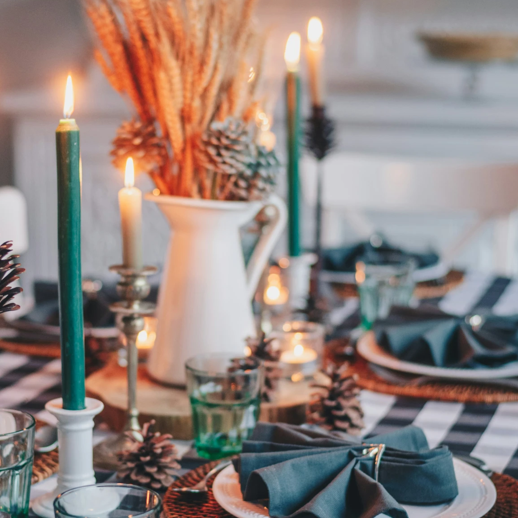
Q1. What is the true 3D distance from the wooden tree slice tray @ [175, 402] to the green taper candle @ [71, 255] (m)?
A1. About 0.377 metres.

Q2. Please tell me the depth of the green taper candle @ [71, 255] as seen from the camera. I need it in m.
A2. The green taper candle @ [71, 255] sits about 1.402 metres away.

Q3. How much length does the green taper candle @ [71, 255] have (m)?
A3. That's around 0.277 metres.

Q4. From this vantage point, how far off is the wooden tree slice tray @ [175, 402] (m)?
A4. Depth: 1.741 metres.

